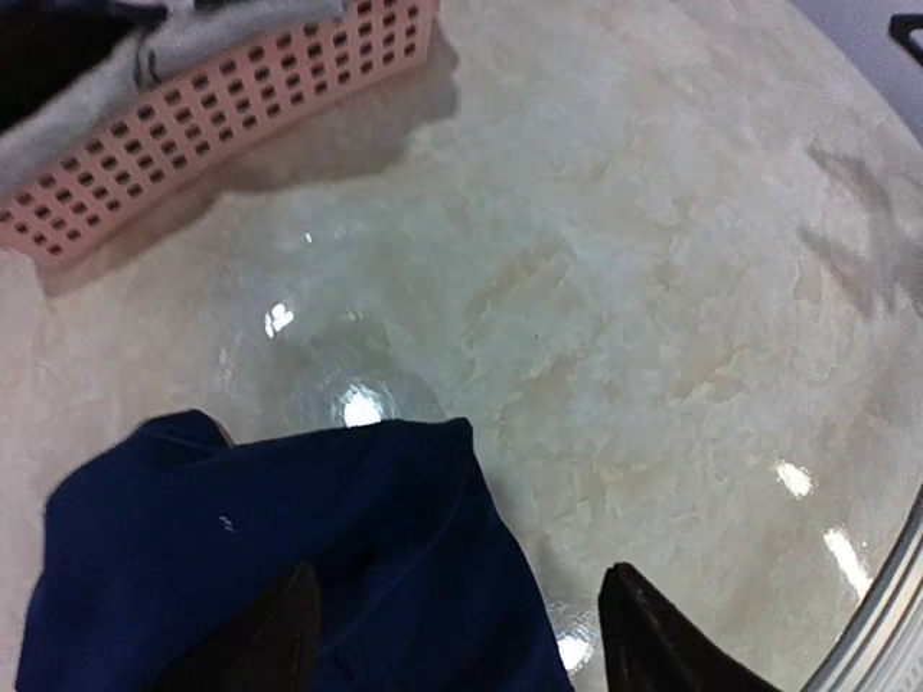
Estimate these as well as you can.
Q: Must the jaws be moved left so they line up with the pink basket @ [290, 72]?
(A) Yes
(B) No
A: A
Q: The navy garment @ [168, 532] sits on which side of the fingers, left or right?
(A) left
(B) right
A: A
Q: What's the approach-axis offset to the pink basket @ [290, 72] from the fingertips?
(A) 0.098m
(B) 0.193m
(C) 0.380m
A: B
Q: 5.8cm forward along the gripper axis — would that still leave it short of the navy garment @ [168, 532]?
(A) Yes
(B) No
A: B
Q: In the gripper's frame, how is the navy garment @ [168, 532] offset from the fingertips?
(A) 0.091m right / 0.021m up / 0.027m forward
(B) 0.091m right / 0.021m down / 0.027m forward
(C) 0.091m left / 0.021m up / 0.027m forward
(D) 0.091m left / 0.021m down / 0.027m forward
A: D
